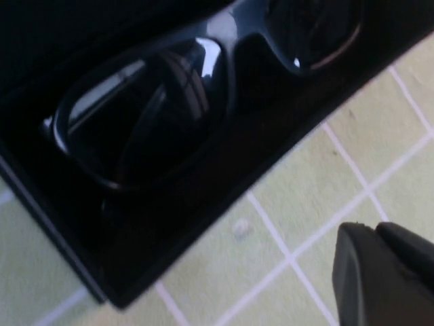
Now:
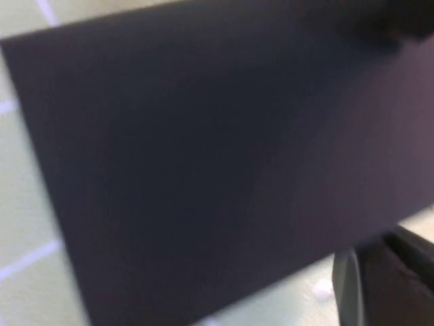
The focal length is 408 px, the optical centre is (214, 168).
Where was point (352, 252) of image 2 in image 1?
on the gripper
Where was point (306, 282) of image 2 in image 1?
[234, 219]
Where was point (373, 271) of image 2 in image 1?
on the gripper
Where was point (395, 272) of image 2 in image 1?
on the gripper
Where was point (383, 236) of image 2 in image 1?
on the gripper
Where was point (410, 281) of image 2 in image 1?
on the gripper
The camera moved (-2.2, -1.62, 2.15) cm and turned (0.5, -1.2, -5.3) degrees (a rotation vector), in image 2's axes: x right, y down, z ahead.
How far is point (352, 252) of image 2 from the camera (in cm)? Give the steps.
Same point in image 1: it moves with the camera, so can't triangulate
Depth ≈ 9.8 cm
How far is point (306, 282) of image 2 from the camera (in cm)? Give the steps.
Same point in image 1: (234, 219)
Lens distortion: small
Without the rotation = (234, 219) rotated by (-0.5, 1.2, 5.3) degrees = (238, 225)
Disparity in x = 238 - 306 = -68 px
Pixels from centre = 238 - 214 = 24 px
Depth = (focal length * move right - pixels from centre * move ahead) / disparity = (408 * (-2.2) - 24 * 2.15) / (-68) = (-897.6 - 51.6) / (-68) = -949.2 / (-68) = 14.0 cm
